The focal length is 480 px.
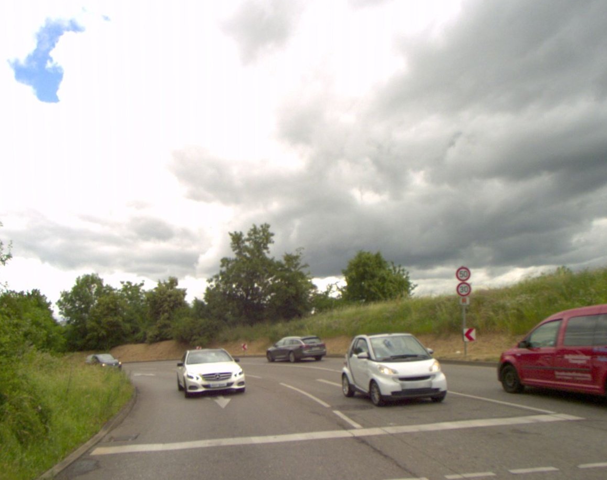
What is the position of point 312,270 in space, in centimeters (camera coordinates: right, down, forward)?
(64, 316, 5012)

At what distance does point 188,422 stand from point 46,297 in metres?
60.5

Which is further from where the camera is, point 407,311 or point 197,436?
point 407,311

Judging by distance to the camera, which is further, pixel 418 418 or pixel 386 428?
pixel 418 418

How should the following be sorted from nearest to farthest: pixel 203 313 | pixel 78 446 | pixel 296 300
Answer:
pixel 78 446, pixel 296 300, pixel 203 313

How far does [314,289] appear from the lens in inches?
1920

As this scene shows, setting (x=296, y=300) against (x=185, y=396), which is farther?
(x=296, y=300)

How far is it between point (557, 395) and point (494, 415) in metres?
1.78

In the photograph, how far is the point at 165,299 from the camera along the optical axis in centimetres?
5330

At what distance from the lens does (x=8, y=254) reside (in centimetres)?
900

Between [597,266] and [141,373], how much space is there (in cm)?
2572

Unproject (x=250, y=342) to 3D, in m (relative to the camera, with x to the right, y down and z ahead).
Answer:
(-4.97, 9.17, 42.20)

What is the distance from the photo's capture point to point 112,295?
53.5 metres

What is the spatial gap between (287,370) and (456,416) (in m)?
13.2

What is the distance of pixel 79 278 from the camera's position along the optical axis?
5786cm

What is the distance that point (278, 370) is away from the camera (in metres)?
21.5

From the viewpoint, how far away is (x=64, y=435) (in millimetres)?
7044

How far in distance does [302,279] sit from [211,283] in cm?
956

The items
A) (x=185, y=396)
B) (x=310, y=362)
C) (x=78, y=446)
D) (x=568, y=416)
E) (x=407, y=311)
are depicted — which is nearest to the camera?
(x=78, y=446)

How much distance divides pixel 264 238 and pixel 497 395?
125 feet

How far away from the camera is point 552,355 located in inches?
379

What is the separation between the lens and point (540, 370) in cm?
1024

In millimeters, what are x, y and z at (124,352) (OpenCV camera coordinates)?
(-20567, 12462, 51120)
